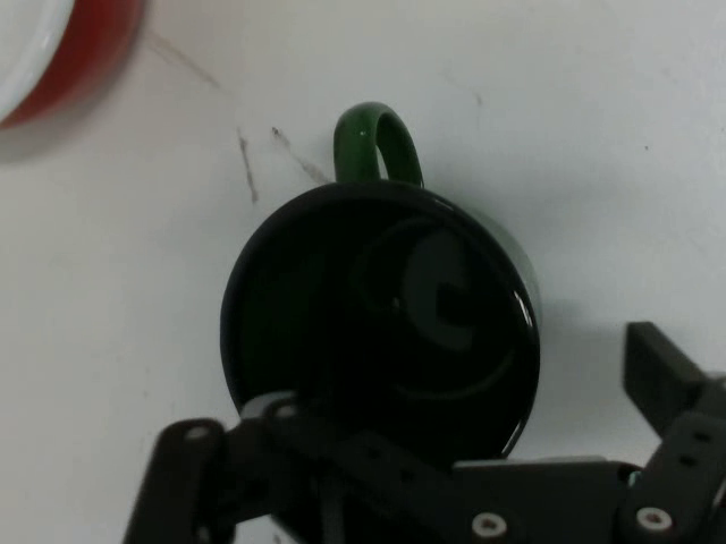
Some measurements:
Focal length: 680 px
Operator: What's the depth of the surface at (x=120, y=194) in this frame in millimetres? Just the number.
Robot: 319
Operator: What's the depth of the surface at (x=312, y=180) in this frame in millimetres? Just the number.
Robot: 288
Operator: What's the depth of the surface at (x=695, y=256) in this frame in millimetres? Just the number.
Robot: 244
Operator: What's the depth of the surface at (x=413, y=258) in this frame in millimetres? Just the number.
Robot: 261
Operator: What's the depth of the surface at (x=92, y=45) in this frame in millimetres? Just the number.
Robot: 282
